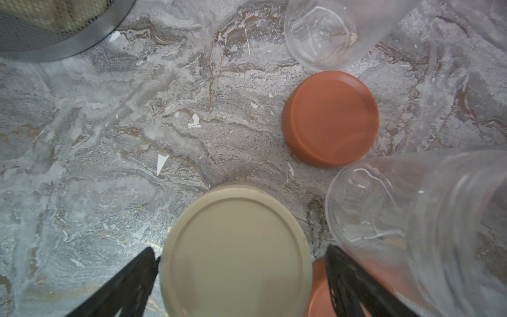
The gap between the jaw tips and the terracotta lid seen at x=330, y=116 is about 133 mm.
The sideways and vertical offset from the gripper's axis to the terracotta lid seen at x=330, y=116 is 78 mm to the right and 47 mm up.
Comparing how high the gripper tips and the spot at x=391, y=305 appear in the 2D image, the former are higher.
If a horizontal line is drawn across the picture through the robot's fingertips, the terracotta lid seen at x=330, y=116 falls above it.
